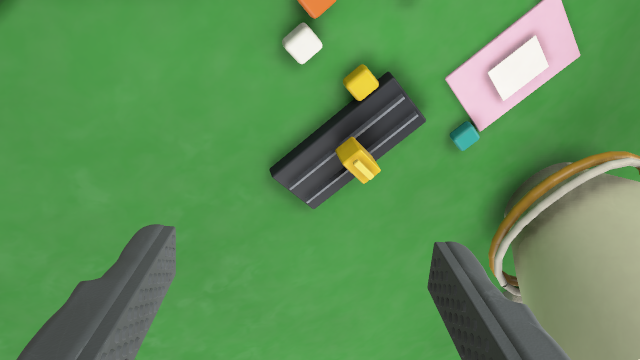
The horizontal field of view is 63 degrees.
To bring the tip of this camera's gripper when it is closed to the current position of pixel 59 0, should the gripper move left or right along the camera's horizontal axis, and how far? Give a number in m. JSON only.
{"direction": "left", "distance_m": 0.218}

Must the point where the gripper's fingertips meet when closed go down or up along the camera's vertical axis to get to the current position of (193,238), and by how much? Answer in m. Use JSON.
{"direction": "down", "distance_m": 0.051}

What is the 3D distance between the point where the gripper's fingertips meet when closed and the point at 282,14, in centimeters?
40.2

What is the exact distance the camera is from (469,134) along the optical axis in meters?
0.690

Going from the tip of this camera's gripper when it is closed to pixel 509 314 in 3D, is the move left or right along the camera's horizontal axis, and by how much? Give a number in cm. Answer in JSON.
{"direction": "right", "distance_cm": 5.0}

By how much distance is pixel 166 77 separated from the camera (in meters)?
0.522

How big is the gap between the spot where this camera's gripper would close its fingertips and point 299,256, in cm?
60.8

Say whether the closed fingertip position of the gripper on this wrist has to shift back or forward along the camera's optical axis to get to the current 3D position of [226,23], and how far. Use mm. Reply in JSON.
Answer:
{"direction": "forward", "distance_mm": 340}

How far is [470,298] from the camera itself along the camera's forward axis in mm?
132

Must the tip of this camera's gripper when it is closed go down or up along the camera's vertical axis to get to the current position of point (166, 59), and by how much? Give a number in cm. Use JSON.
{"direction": "up", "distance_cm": 14.3}

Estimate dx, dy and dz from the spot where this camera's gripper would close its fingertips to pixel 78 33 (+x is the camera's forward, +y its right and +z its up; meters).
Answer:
(0.302, -0.212, 0.156)

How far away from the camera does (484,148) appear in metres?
0.745

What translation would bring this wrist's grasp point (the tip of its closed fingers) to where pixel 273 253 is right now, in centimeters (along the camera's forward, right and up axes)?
(57.8, -6.2, -8.0)

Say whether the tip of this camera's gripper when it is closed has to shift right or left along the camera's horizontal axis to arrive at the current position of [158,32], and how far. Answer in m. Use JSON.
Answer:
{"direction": "left", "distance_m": 0.147}

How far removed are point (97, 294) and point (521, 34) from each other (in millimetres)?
621

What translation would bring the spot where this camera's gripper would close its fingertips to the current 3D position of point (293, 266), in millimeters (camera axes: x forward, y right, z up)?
(611, -35, -104)

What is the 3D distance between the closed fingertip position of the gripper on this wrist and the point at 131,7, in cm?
38.9

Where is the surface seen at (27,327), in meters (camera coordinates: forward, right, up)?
(0.683, -0.382, -0.193)

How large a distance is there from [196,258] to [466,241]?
452mm

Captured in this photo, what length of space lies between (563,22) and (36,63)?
0.584 meters
